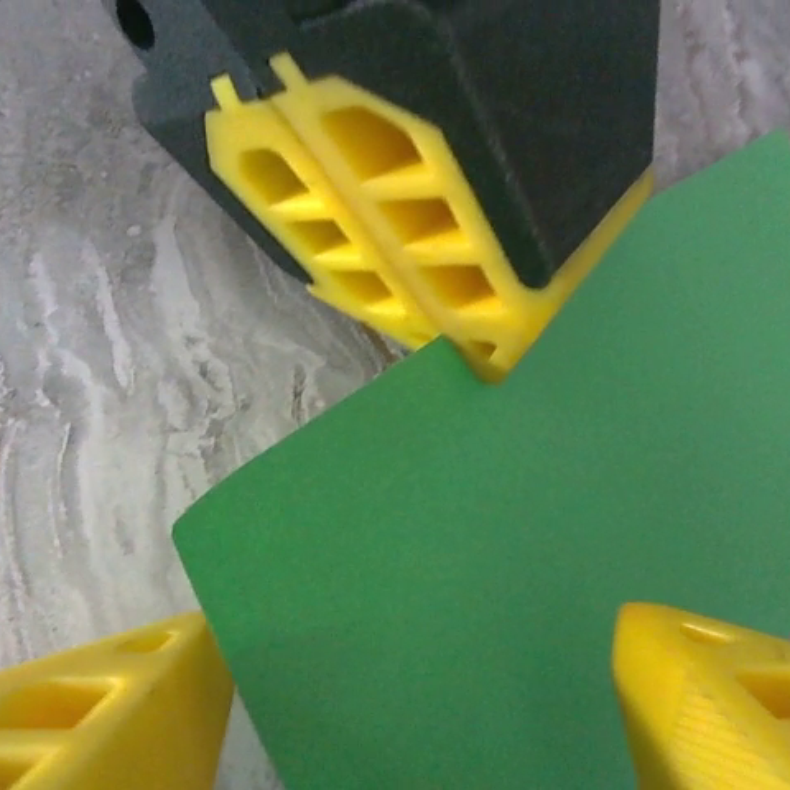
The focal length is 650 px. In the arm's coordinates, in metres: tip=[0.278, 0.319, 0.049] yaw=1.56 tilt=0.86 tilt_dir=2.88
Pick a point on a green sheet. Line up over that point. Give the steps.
Green sheet: at (413, 571)
Spot straight below the gripper: (416, 640)
Gap right in the picture: about 0.000 m
Gap up in the picture: about 0.010 m
Picture right, in the arm's axes = (cos(yaw), sin(yaw)) = (cos(1.56), sin(1.56)) = (0.011, 1.000)
Picture up, in the arm's axes = (-sin(yaw), cos(yaw)) = (-1.000, 0.011)
Move = gap right * picture right + gap up * picture up = 0.000 * (0.011, 1.000) + 0.010 * (-1.000, 0.011) = (-0.010, 0.000) m
New position = tip + move = (0.278, 0.319) + (-0.010, 0.000) = (0.268, 0.319) m
Length of the move = sqrt((-0.010)^2 + 0.000^2) = 0.010 m
Already lined up (within 0.02 m)? 0.010 < 0.02, so yes
